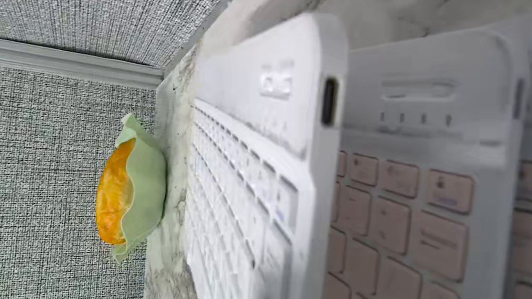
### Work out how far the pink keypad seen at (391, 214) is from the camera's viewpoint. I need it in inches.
4.6

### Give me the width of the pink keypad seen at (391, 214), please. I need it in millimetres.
14

